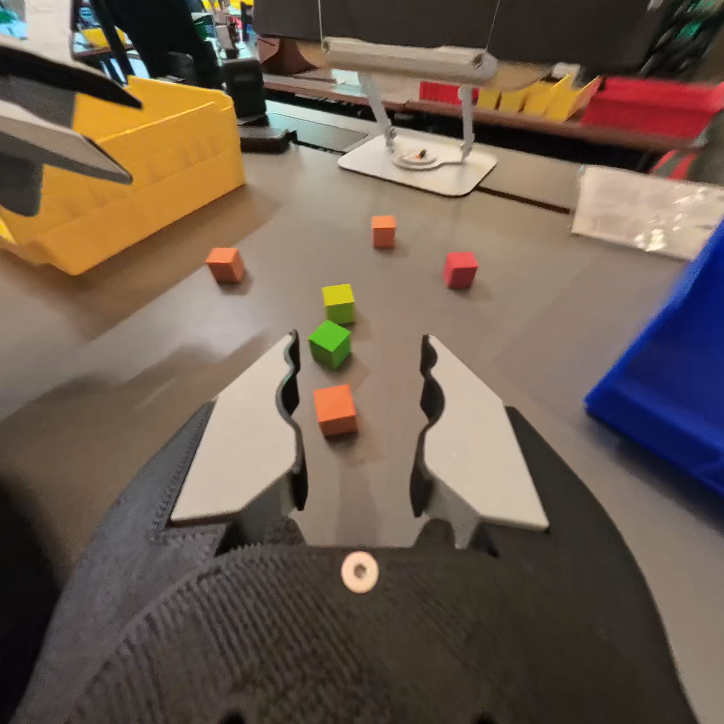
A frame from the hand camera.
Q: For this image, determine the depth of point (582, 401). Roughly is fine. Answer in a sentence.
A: The range from the camera to point (582, 401) is 23 centimetres.
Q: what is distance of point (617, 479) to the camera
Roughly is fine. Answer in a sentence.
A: Seen from the camera, point (617, 479) lies at a depth of 20 centimetres.
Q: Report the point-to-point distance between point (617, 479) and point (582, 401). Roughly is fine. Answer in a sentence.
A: The segment joining point (617, 479) and point (582, 401) has a length of 6 centimetres.
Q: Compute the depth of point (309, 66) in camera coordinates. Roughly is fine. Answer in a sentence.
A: The distance from the camera to point (309, 66) is 193 centimetres.
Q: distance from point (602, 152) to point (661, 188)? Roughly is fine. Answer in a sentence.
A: Taking depth into account, point (602, 152) and point (661, 188) are 132 centimetres apart.
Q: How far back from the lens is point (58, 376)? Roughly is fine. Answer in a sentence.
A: From the look of it, point (58, 376) is 25 centimetres from the camera.
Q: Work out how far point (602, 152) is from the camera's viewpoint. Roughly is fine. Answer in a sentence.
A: From the lens, point (602, 152) is about 135 centimetres away.
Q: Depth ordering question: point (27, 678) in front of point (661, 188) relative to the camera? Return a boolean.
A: True
